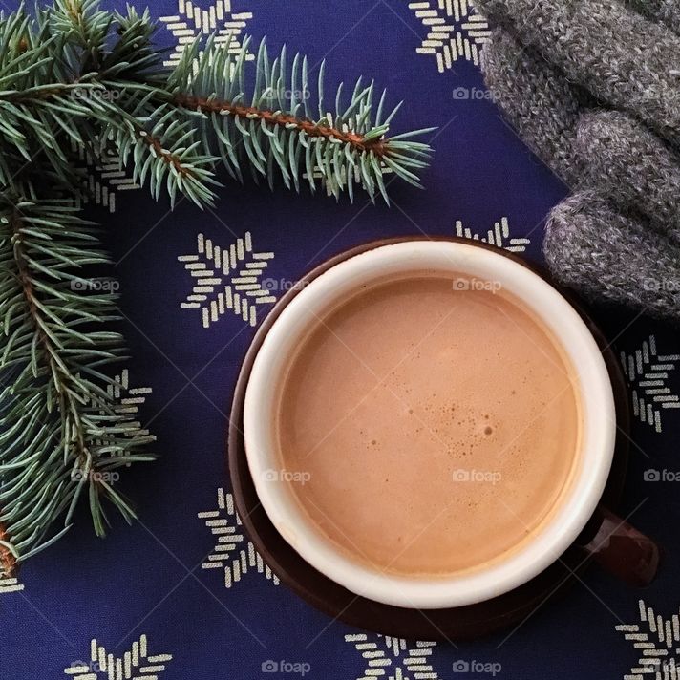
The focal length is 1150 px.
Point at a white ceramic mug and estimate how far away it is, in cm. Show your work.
Pixel: (584, 472)
Endpoints: (274, 323), (655, 563)
Span in the image = sqrt((655 - 274)^2 + (563 - 323)^2) = 450 px
Real span: about 11.0 cm
Distance = focal length * real span / span in the image = 1150 * 11.0 / 450 = 28.1 cm
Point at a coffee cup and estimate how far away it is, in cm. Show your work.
Pixel: (357, 485)
Endpoints: (271, 328), (655, 571)
Span in the image = sqrt((655 - 271)^2 + (571 - 328)^2) = 454 px
Real span: about 11.4 cm
Distance = focal length * real span / span in the image = 1150 * 11.4 / 454 = 28.9 cm
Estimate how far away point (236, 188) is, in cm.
31.1
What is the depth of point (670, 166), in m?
0.286
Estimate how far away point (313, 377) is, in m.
0.289
